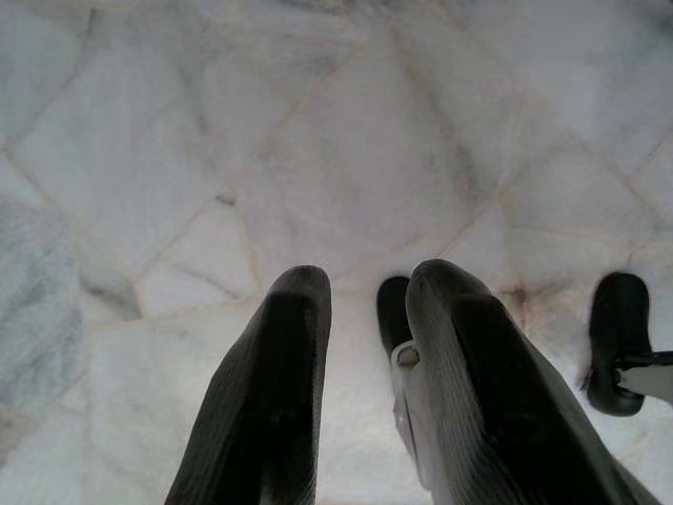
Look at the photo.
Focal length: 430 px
Checking: how far is the point at (x=613, y=327) from my camera right now in cm? Digits only.
60.3
Checking: how far is the point at (x=651, y=105) from my camera right now in cm? Digits only.
62.3
Checking: how far is the point at (x=142, y=154) from my camera right now in cm? Digits only.
68.9
Checking: how far is the point at (x=340, y=234) from my camera right now in cm? Digits only.
65.6
Checking: how far is the point at (x=594, y=153) from my camera right now in cm? Digits only.
62.8
Checking: how far is the point at (x=19, y=370) from my camera right now in cm? Digits only.
70.9
I'd like to know the distance between the point at (x=225, y=236) and the point at (x=613, y=327). In cm, please. Digits only.
58.8
